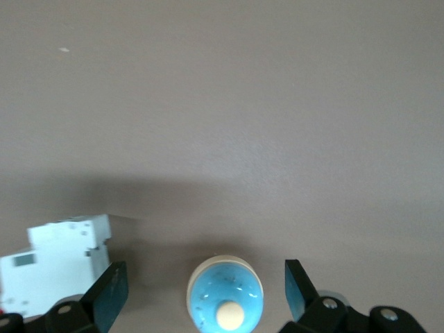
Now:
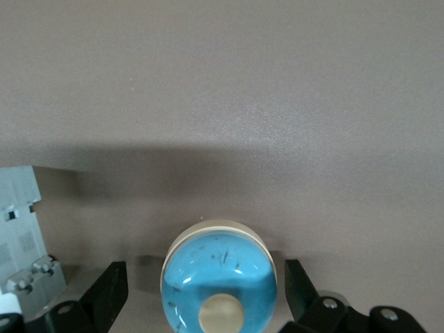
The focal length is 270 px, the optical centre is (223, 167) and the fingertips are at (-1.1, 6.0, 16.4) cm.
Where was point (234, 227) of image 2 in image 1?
[238, 261]
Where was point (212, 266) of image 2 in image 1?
[223, 285]
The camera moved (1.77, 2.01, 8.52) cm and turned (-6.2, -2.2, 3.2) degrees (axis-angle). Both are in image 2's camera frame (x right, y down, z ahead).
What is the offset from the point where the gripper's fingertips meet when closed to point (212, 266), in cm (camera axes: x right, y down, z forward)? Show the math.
In image 1: (223, 285)
Lens distortion: small
Without the rotation = (223, 285) rotated by (6.2, 2.2, -3.2) degrees = (239, 251)
Disparity in x = 239 - 212 = 27 px
Pixels from centre = 239 - 223 = 16 px
Depth = (focal length * move right - pixels from centre * move ahead) / disparity = (270 * 1.77 - 16 * 8.52) / 27 = (477.9 - 136.32) / 27 = 341.58 / 27 = 12.7 cm
Right of the camera = (x - centre x) * depth / focal length = (212 - 223) * 12.7 / 270 = -0.5 cm
Down from the camera = (y - centre y) * depth / focal length = (266 - 167) * 12.7 / 270 = 4.7 cm
From the fingertips = (right, down, depth) - fingertips = (-0.5, 4.7, 12.7) - (-1.1, 6.0, 16.4) = (0.6, -1.3, -3.7) cm
Would the fingertips close on that exact spot? maybe
